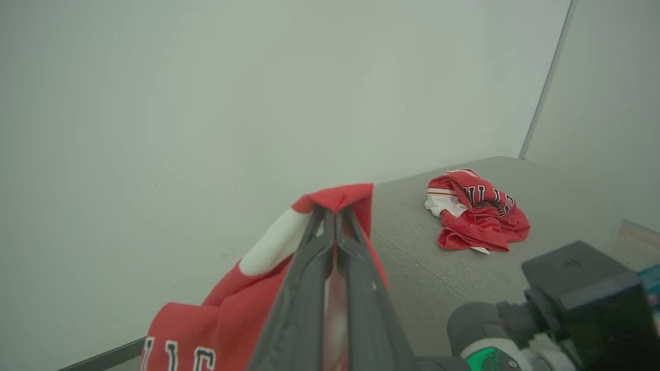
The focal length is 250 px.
- Can you tell how far the spot at (436,127) is from the camera? Reply in plain English.
- In this image, the depth of the spot at (436,127) is roughly 92.9 centimetres.
- Distance of the spot at (387,144) relative to the spot at (436,127)? Reply in plain English.
- The spot at (387,144) lies at a distance from the spot at (436,127) of about 25.7 centimetres.
- what depth is the spot at (479,116) at
Reply in plain English.
- The depth of the spot at (479,116) is 105.2 centimetres.
- Find the depth of the spot at (387,144). Reply in plain English.
- The picture puts the spot at (387,144) at a depth of 81.3 centimetres.
- Can you tell how far the spot at (70,89) is from the camera? Reply in plain English.
- The picture puts the spot at (70,89) at a depth of 35.6 centimetres.
- Tell me the distance from the viewpoint to the spot at (461,289). Reply in plain English.
- The estimated depth of the spot at (461,289) from the camera is 43.3 centimetres.
- For this image, is the spot at (176,189) less than 100 centimetres away from the camera? Write 1 for yes and 0 for no.
- 1
- What's the length of the vector from the spot at (176,189) to the spot at (479,116)? Reply in plain English.
- The vector from the spot at (176,189) to the spot at (479,116) has a length of 113.9 centimetres.
